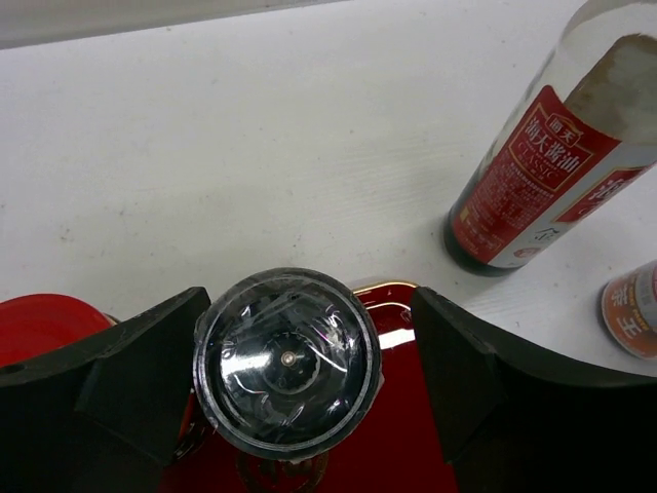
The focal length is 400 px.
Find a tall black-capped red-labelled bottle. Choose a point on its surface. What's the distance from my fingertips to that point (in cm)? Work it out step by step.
Where the fingertips would meet: at (308, 296), depth ≈ 14.9 cm
Tall black-capped red-labelled bottle: at (578, 139), depth ≈ 15.8 cm
Forward = object depth − fingertip depth = 15.8 − 14.9 = 0.9 cm
Right of the fingertips ≈ 10.8 cm
Down from the fingertips ≈ -6.2 cm
Distance = √(forward² + right² + down²) = √(0.9² + 10.8² + (-6.2)²) = 12.5 cm
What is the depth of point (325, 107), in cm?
34.7
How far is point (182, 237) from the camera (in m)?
0.296
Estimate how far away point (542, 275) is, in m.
0.291
